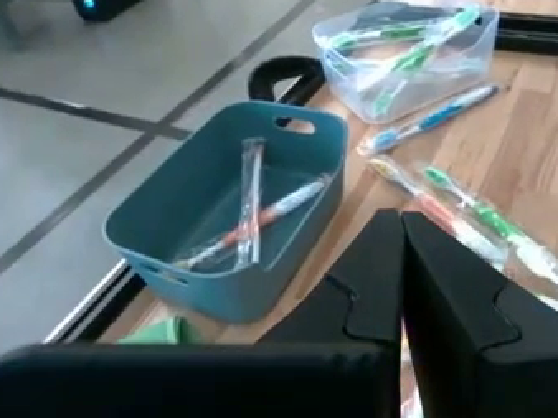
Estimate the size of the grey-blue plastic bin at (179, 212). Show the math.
True size ≈ 21.7 cm
Edges: (157, 294), (336, 116)
Apparent size = √((336 - 157)² + (294 - 116)²) = 252 px
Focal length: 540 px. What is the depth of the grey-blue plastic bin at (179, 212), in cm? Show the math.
Depth = focal length × true size / apparent size = 540 × 21.7 / 252 = 46.5 cm
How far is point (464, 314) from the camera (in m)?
0.065
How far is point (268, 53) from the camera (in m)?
2.680
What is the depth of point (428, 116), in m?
0.605
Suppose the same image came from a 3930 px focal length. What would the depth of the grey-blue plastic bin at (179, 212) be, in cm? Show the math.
Depth = focal length × true size / apparent size = 3930 × 21.7 / 252 = 338.4 cm
